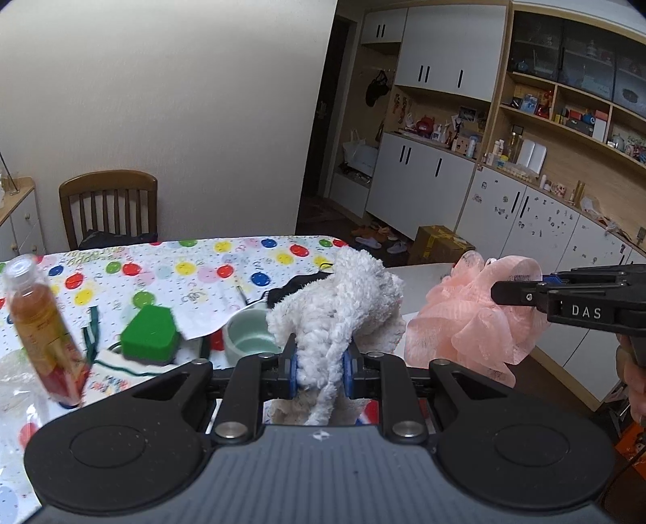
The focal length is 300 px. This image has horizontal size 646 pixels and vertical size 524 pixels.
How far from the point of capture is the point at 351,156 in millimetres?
2969

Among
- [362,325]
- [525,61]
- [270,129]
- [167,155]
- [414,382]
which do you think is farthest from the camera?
[525,61]

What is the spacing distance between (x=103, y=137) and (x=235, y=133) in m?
0.56

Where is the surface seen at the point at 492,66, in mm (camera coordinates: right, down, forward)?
(1152, -1352, 1441)

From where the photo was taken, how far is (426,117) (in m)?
2.35

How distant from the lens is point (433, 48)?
176.9cm

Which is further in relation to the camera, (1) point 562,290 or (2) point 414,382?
(1) point 562,290

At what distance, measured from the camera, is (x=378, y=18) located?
2.10 m

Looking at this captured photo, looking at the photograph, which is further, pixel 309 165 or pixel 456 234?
pixel 309 165

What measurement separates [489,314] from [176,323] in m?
0.36

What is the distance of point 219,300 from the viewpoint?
48.1cm

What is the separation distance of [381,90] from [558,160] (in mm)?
1918

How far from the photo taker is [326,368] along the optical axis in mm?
110

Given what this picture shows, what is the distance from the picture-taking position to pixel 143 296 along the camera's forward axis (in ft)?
1.45

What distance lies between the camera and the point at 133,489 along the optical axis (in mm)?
34

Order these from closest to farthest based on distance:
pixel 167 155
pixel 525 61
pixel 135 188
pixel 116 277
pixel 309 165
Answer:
pixel 116 277 → pixel 135 188 → pixel 167 155 → pixel 525 61 → pixel 309 165

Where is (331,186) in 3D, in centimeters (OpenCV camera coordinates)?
(12.3, -89.0, 319.5)

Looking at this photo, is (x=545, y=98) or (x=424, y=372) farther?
(x=545, y=98)

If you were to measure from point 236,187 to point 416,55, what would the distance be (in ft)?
6.22

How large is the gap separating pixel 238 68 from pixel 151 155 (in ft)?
1.61

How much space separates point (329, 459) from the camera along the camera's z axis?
49 millimetres

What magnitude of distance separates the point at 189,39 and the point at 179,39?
4.2 centimetres

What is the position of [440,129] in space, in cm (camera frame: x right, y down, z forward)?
(103.9, -120.2, 226.8)
